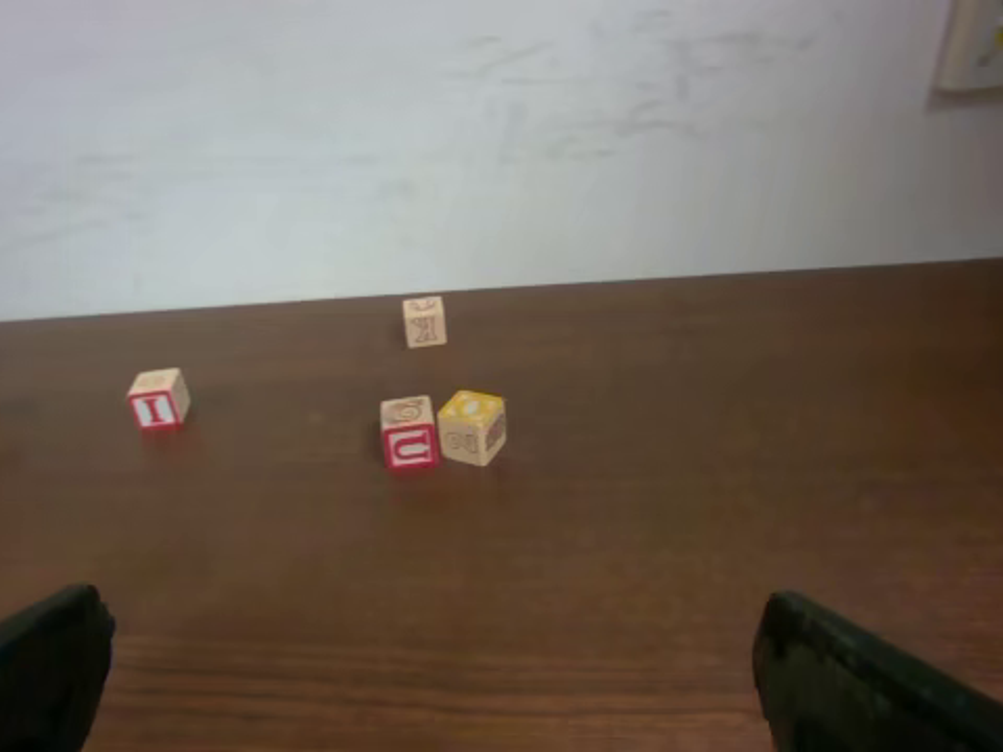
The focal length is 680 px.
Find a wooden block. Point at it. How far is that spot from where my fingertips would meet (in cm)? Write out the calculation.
Where the fingertips would meet: at (427, 622), depth ≈ 9.5 cm
Wooden block: at (473, 429), depth ≈ 38.8 cm
Forward = object depth - fingertip depth = 38.8 - 9.5 = 29.3 cm
Right of the fingertips ≈ 2.6 cm
Down from the fingertips ≈ -0.3 cm
Straight-line distance = sqrt(forward^2 + right^2 + down^2) = sqrt(29.3^2 + 2.6^2 + (-0.3)^2) = 29.4 cm
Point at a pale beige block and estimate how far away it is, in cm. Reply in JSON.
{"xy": [423, 310], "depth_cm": 52.8}
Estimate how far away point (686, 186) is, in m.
0.566
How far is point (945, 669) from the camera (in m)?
0.258
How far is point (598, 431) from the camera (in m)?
0.418
